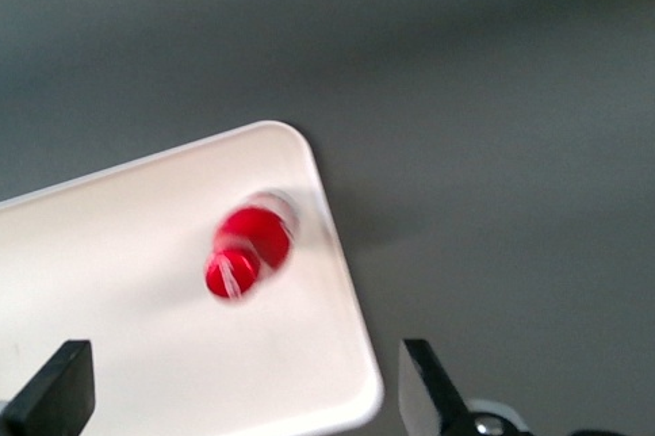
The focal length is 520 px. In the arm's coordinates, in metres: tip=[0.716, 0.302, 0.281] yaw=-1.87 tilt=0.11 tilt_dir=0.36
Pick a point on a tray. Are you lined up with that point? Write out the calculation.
Tray: pixel (66, 278)
Spot straight below the gripper: (284, 232)
Offset right in the image ≈ -0.192 m
Offset up in the image ≈ -0.048 m
Image right, in the arm's axes = (cos(yaw), sin(yaw)) = (cos(-1.87), sin(-1.87)) = (-0.295, -0.956)
Image up, in the arm's axes = (-sin(yaw), cos(yaw)) = (0.956, -0.295)
Move = offset right × image right + offset up × image up = -0.192 × (-0.295, -0.956) + (-0.048) × (0.956, -0.295) = (0.011, 0.198) m
Goal = tip + move = (0.716, 0.302) + (0.011, 0.198) = (0.727, 0.500) m
Length of the move = √(0.011² + 0.198²) = 0.198 m
Lined up (within 0.02 m)? 0.198 ≥ 0.02, so no
